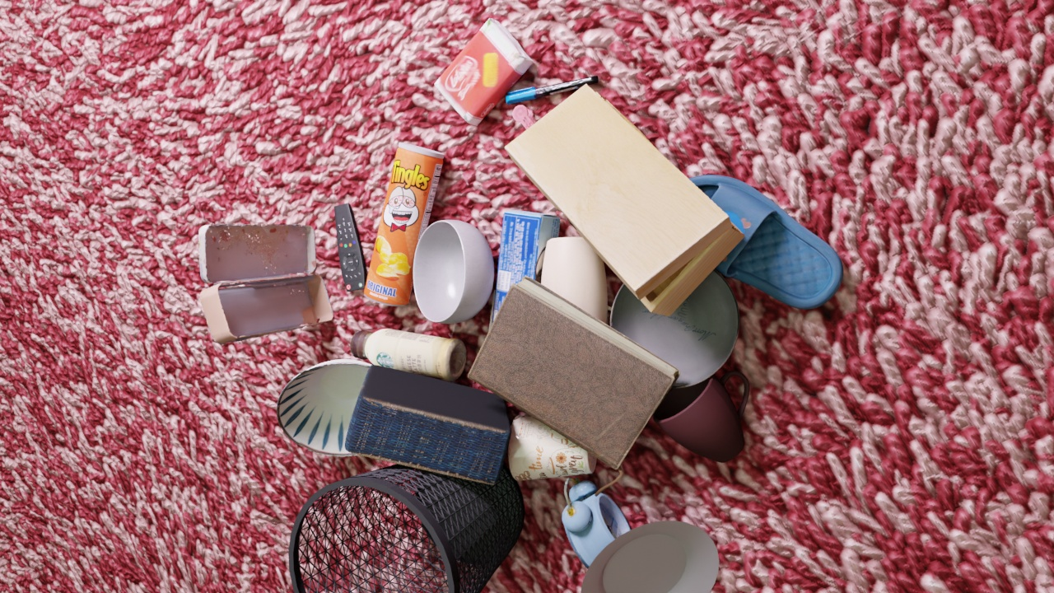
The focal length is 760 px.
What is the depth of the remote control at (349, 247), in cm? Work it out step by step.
Edge pixels: (339, 204), (358, 290)
Actual size across the view: about 12.7 cm
Apparent size = sqrt((358 - 339)^2 + (290 - 204)^2) = 88 px
Distance from the camera = focal length * actual size / apparent size = 760 * 12.7 / 88 = 109.7 cm
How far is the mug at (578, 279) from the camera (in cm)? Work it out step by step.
Edge pixels: (549, 239), (606, 321)
Actual size across the view: about 12.1 cm
Apparent size = sqrt((606 - 549)^2 + (321 - 239)^2) = 100 px
Distance from the camera = focal length * actual size / apparent size = 760 * 12.1 / 100 = 92.0 cm
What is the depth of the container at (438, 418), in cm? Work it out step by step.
Edge pixels: (355, 404), (508, 441)
Actual size across the view: about 19.5 cm
Apparent size = sqrt((508 - 355)^2 + (441 - 404)^2) = 157 px
Distance from the camera = focal length * actual size / apparent size = 760 * 19.5 / 157 = 94.4 cm
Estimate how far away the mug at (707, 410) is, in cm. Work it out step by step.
Edge pixels: (654, 416), (743, 416)
Actual size across the view: about 10.2 cm
Apparent size = 743 - 654 = 89 px
Distance from the camera = focal length * actual size / apparent size = 760 * 10.2 / 89 = 87.1 cm
